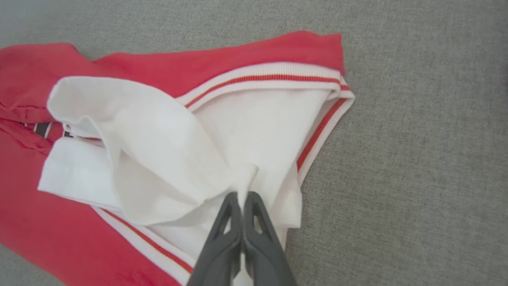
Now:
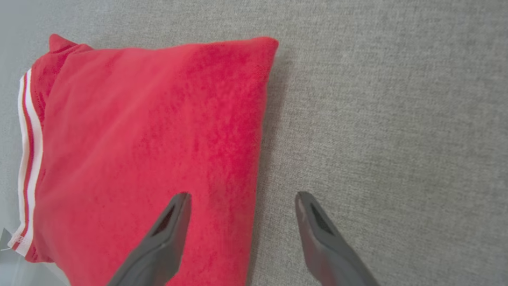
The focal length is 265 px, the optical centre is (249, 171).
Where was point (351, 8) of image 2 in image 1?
[162, 35]
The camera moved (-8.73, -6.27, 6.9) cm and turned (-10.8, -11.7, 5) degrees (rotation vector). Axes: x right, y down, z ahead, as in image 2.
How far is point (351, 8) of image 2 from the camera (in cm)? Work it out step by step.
In image 1: (162, 35)
Lens distortion: small
With the camera's turn undone = (162, 35) rotated by (10.8, 11.7, -5) degrees = (198, -19)
Disparity in x = 198 - 351 = -153 px
Pixels from centre = 198 - 249 = -51 px
Depth = (focal length * move right - pixels from centre * move ahead) / disparity = (265 * (-8.73) - (-51) * 6.9) / (-153) = (-2313.45 - (-351.9)) / (-153) = -1961.55 / (-153) = 12.8 cm
